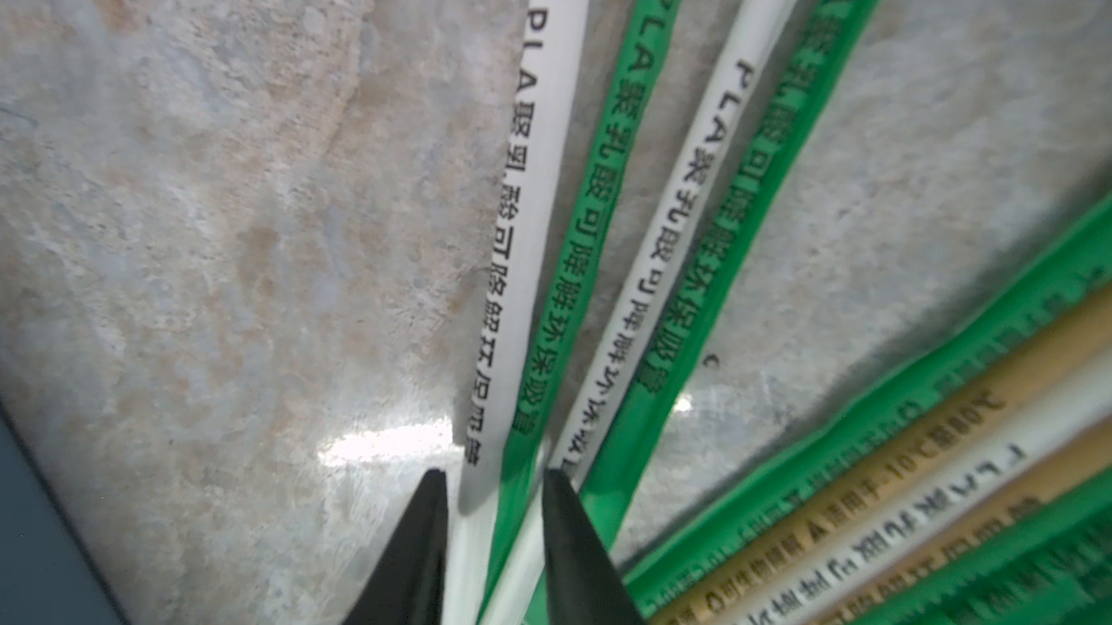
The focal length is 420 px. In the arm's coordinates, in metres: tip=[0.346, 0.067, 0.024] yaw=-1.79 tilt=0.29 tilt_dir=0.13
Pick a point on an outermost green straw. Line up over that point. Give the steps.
Outermost green straw: pixel (572, 304)
Spot straight below the gripper: (515, 480)
Offset right in the image: about 0.012 m
Offset up in the image: about 0.041 m
Image right, in the arm's axes = (cos(yaw), sin(yaw)) = (cos(-1.79), sin(-1.79)) = (-0.217, -0.976)
Image up, in the arm's axes = (-sin(yaw), cos(yaw)) = (0.976, -0.217)
Move = offset right * image right + offset up * image up = 0.012 * (-0.217, -0.976) + 0.041 * (0.976, -0.217) = (0.037, -0.021) m
Target = tip + move = (0.346, 0.067) + (0.037, -0.021) = (0.383, 0.046) m
Length of the move = sqrt(0.037^2 + (-0.021)^2) = 0.043 m
Lined up already (within 0.02 m)? 0.043 >= 0.02, so no
